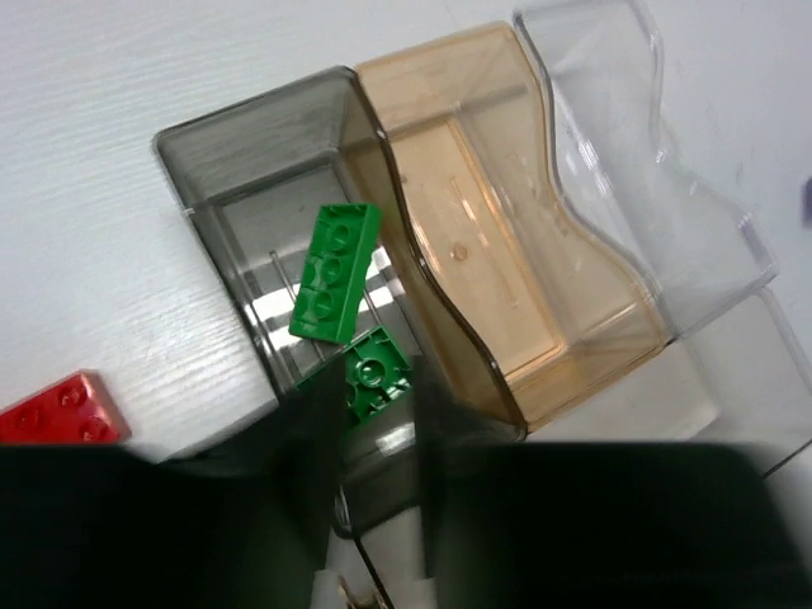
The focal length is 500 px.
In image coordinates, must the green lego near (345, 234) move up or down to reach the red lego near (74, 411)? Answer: Down.
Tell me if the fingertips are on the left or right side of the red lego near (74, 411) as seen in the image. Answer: Right.
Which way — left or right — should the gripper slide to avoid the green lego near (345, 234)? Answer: Right.
